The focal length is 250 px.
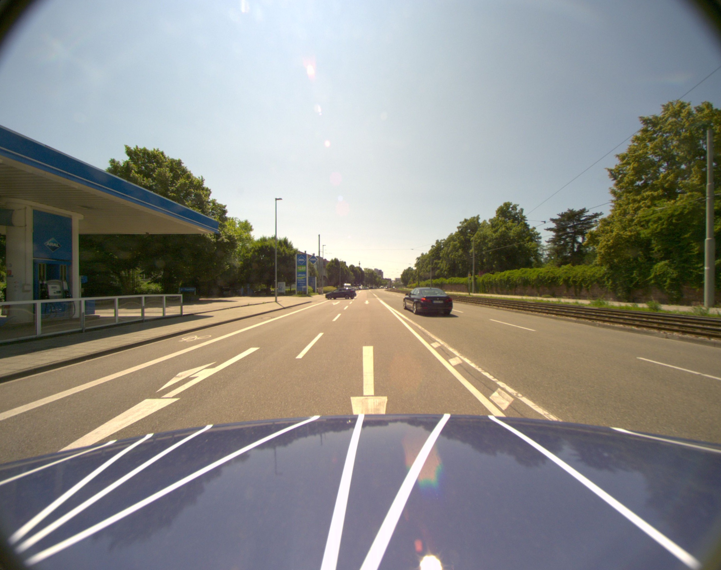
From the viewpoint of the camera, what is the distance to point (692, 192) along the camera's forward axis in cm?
1673

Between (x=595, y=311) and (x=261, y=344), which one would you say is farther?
(x=595, y=311)

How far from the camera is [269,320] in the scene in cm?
1340

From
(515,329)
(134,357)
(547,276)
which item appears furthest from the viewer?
(547,276)

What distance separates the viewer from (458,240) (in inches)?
2338

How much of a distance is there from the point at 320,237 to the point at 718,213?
4282cm

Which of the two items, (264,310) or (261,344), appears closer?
(261,344)

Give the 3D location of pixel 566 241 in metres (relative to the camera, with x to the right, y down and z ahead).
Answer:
(41.04, -9.21, 50.84)

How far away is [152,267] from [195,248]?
4262mm

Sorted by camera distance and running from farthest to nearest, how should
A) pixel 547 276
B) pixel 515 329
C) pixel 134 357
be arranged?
pixel 547 276
pixel 515 329
pixel 134 357

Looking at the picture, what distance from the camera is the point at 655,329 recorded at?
8.83m

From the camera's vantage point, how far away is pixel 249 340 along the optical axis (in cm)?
825

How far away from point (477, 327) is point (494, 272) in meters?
40.8

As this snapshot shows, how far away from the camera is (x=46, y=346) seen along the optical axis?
6.87 meters

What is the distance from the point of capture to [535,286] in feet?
101

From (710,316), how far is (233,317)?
22765 mm

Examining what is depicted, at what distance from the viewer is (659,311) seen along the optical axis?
13378 mm

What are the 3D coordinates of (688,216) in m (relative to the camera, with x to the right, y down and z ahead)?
(21.10, -4.60, 16.33)

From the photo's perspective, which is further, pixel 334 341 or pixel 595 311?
pixel 595 311

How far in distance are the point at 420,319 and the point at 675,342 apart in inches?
295

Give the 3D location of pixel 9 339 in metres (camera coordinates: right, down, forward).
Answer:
(-10.93, 1.59, 7.85)

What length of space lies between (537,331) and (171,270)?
3440cm

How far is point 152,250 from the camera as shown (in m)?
26.4
